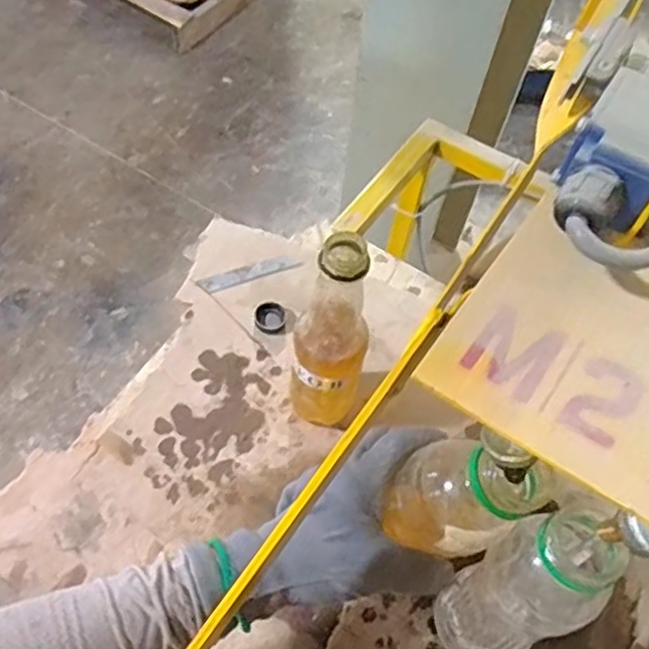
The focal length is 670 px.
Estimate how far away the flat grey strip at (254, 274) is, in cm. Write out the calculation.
Opposite edges: (200, 288), (295, 258)
True size ≈ 9.8 cm
Apparent size = sqrt((295 - 200)^2 + (288 - 258)^2) = 100 px
Depth = focal length * true size / apparent size = 670 * 9.8 / 100 = 65.7 cm
